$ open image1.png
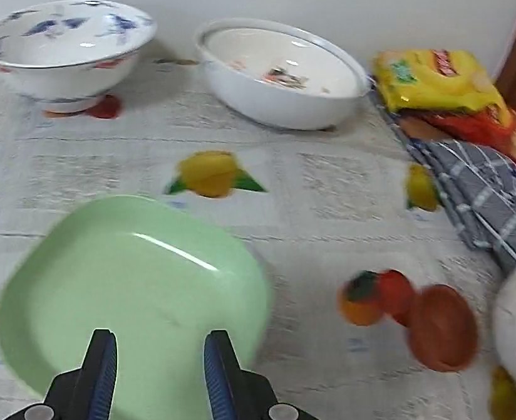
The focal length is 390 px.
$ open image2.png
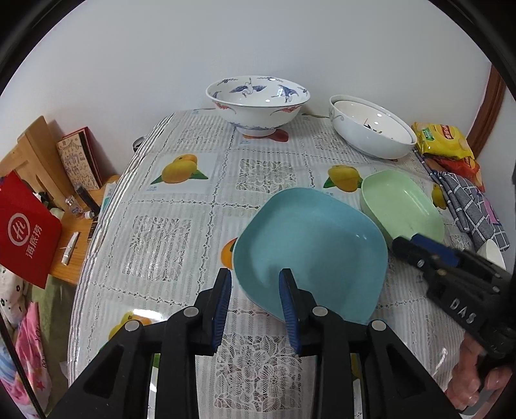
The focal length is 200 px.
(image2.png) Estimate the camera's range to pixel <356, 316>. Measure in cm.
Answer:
approximately 15cm
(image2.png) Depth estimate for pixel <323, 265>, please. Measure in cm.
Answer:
approximately 19cm
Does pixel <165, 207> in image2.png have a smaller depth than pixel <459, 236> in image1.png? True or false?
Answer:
true
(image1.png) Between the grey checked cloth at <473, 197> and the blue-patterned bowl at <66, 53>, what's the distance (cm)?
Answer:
approximately 48cm
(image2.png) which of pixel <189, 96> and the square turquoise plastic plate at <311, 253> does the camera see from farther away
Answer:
pixel <189, 96>
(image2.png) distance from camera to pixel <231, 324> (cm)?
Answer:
approximately 16cm
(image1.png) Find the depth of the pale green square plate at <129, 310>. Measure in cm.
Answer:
approximately 22cm
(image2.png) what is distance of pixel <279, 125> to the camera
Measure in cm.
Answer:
approximately 29cm
